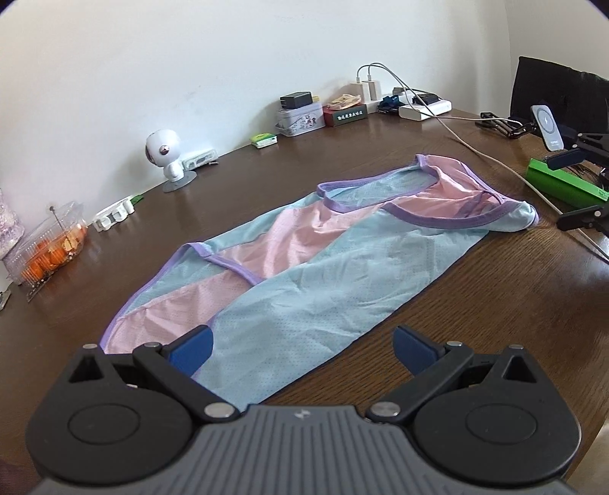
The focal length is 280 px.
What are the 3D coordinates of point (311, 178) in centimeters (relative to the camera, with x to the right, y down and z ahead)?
(1.0, -12.7, 43.7)

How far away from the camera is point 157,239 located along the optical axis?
404 mm

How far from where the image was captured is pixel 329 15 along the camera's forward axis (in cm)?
52.9

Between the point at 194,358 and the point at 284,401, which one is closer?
the point at 194,358

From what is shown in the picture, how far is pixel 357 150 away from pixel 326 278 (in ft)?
1.059

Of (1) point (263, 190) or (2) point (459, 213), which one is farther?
(1) point (263, 190)

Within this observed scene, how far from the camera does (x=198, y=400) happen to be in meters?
0.064

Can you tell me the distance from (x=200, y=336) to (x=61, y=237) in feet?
1.880

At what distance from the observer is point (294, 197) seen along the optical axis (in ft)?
1.306

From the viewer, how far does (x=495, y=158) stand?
1.263 ft

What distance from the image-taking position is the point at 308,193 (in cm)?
40.0

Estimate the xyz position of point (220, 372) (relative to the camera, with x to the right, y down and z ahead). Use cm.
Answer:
(-6.7, 9.1, 20.9)

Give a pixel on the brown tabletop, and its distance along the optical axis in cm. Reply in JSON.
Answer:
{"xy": [513, 304], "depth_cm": 19.6}

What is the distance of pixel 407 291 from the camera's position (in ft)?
0.755

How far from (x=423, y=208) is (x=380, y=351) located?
0.181 meters

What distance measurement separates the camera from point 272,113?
25.30 inches

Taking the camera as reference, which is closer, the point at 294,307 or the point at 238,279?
the point at 294,307

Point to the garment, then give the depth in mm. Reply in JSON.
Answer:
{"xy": [335, 266], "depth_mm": 259}

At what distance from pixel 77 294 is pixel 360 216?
441 millimetres
